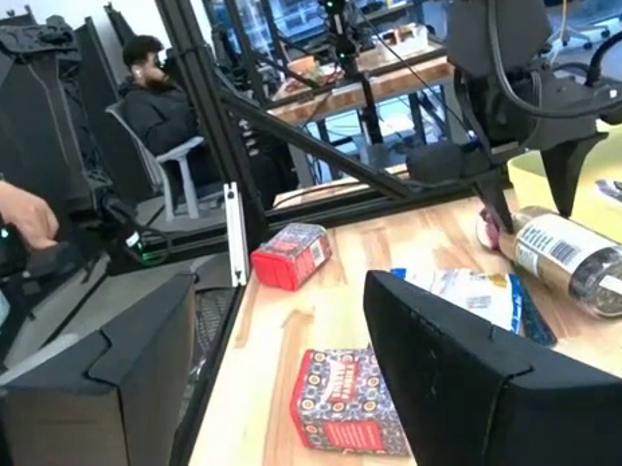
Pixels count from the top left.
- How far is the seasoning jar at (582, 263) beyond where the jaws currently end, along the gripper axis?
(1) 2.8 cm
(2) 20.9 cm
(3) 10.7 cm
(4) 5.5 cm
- (2)
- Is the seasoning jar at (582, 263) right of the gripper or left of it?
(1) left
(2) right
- (2)
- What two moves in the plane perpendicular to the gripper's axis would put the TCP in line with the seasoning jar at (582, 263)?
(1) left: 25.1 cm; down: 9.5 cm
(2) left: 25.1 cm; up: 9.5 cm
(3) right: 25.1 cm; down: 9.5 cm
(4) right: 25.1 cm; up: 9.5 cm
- (3)
